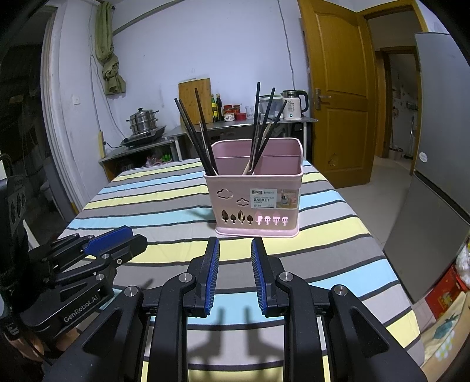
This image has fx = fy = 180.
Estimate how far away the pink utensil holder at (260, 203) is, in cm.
26.3
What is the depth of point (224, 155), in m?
0.33
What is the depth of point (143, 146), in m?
1.24
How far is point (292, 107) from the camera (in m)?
1.18
